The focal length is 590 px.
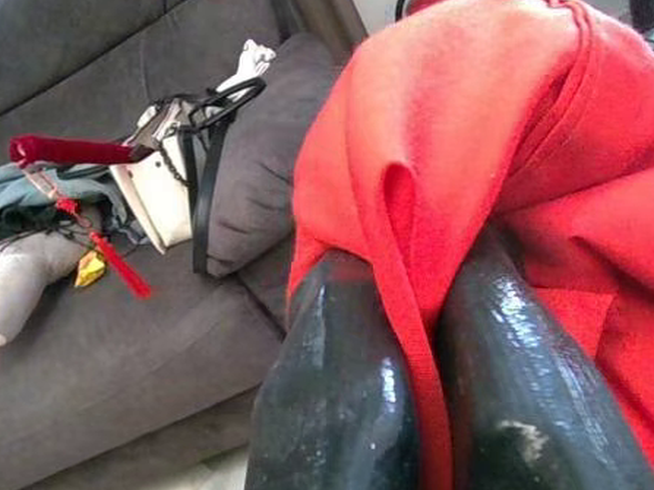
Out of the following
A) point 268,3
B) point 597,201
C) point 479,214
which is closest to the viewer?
point 479,214

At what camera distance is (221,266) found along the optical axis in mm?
796

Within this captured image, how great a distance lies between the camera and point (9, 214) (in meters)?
0.977

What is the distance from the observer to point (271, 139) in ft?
2.510

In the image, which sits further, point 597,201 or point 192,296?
point 192,296

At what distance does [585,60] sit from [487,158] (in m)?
0.021

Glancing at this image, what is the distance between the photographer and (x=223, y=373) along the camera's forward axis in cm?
87.4

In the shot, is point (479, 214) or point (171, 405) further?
point (171, 405)

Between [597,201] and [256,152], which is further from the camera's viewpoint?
[256,152]

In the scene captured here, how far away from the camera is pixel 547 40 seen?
7.7 centimetres

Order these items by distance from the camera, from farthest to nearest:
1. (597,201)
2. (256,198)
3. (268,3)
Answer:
(268,3) → (256,198) → (597,201)

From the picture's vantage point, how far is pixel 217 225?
77.4cm

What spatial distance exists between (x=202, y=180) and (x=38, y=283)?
0.319m

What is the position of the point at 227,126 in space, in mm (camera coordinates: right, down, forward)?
(-149, -177, 899)

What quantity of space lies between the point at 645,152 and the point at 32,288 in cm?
95.4

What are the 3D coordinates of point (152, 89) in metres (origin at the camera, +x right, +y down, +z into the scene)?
(-0.322, -0.286, 1.115)

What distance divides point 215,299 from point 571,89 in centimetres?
79.3

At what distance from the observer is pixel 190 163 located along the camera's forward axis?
0.886 metres

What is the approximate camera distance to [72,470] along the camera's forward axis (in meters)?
0.997

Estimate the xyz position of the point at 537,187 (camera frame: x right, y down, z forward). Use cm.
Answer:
(3.1, -0.8, 8.6)

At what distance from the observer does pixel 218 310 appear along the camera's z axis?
84.0 cm

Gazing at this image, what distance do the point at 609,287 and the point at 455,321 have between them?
0.149ft

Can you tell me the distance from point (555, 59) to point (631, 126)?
0.019 meters
